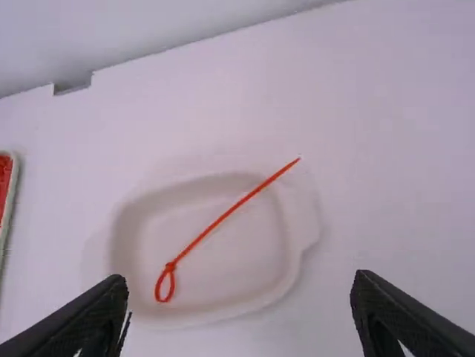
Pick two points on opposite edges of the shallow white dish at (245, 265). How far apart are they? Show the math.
Actual span ≈ 24.2 cm
Opposite edges: (84, 259), (318, 218)
Apparent span = √((318 − 84)² + (259 − 218)²) = 238 px
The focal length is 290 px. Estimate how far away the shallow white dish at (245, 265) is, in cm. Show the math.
Distance = focal length × actual span / apparent span = 290 × 24.2 / 238 = 29.5 cm
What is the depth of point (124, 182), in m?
0.37
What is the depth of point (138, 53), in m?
0.47
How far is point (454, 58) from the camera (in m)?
0.36
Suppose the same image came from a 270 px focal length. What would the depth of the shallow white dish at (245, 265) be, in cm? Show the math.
Distance = focal length × actual span / apparent span = 270 × 24.2 / 238 = 27.5 cm
